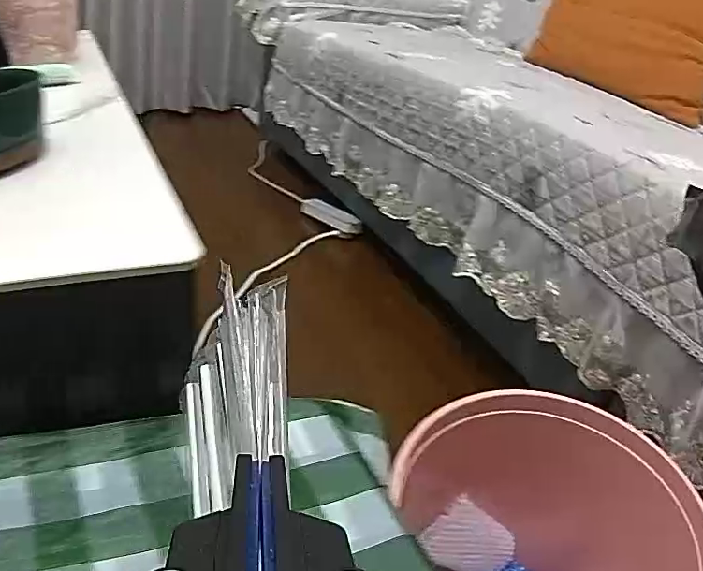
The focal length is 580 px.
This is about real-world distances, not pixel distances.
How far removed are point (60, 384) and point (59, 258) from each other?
0.067 metres

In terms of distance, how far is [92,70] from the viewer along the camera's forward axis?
686mm

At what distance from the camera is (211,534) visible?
0.091 metres

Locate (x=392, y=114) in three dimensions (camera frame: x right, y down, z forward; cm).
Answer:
(8.3, -31.9, 104.9)

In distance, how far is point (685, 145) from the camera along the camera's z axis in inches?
32.85

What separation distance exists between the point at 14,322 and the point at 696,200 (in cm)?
31.2

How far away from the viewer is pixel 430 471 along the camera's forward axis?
41.2 cm

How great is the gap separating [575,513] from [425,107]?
2.345ft

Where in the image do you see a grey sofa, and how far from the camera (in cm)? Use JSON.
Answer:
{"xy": [590, 168], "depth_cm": 67.1}

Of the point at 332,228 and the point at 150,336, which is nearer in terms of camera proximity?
the point at 150,336

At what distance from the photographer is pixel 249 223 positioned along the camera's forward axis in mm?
1282

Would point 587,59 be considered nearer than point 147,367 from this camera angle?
No

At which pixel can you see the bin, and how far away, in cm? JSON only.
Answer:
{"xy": [590, 467], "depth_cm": 43.8}

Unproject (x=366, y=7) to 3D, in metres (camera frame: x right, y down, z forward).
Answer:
(0.070, -0.841, 1.605)

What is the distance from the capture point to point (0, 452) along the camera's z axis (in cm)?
25.6

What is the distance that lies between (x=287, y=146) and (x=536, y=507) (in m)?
1.270

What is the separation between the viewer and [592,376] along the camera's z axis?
0.680 m

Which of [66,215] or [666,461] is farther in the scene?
[666,461]

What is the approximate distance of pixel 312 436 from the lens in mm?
318
